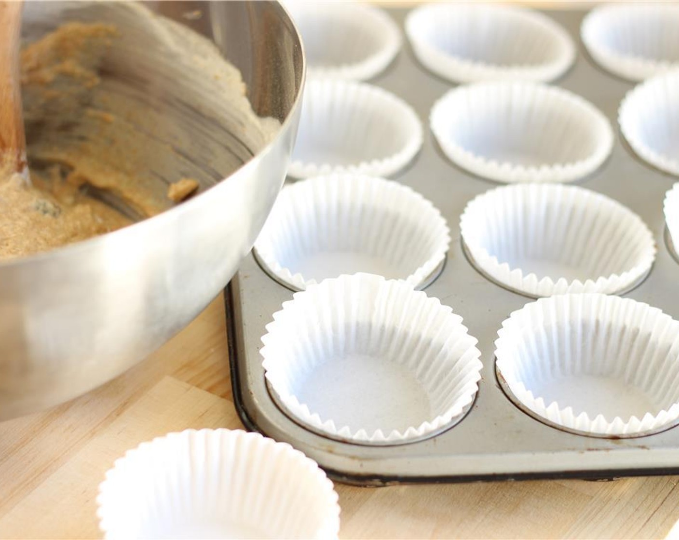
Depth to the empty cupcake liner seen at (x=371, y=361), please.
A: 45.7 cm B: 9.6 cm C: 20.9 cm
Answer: A
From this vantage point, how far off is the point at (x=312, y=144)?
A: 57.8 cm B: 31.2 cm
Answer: A
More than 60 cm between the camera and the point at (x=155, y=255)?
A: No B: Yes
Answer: A
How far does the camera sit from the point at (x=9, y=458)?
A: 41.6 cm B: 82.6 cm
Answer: A
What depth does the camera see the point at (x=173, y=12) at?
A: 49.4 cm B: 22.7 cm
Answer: A
